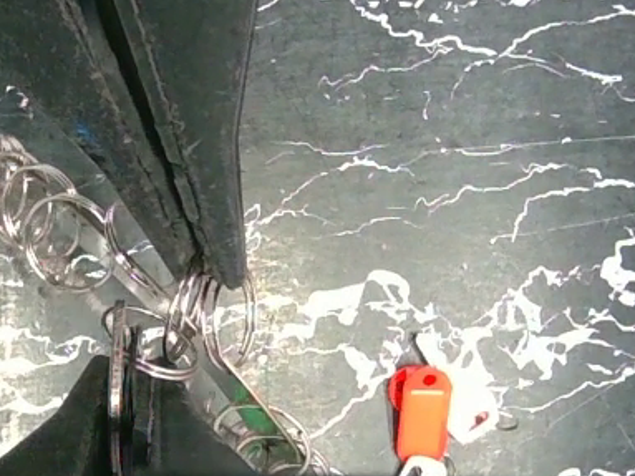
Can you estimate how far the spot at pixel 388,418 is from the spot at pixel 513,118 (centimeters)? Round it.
about 15 centimeters
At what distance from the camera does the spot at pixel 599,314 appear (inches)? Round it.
about 14 inches
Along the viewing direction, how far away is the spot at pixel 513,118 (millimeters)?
about 361 millimeters
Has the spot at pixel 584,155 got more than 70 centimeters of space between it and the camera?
no
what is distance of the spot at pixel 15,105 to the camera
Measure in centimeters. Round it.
about 31 centimeters
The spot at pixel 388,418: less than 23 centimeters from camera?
no
